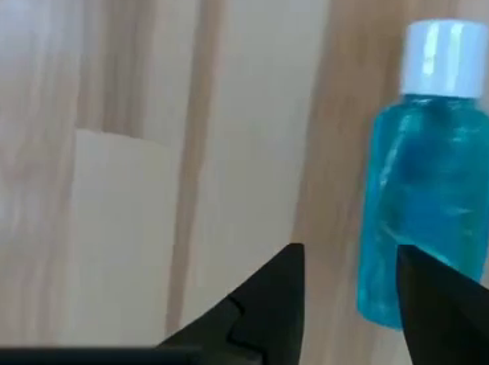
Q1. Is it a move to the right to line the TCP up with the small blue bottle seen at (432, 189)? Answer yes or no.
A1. yes

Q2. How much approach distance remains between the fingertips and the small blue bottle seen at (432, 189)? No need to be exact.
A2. About 2cm, forward only.

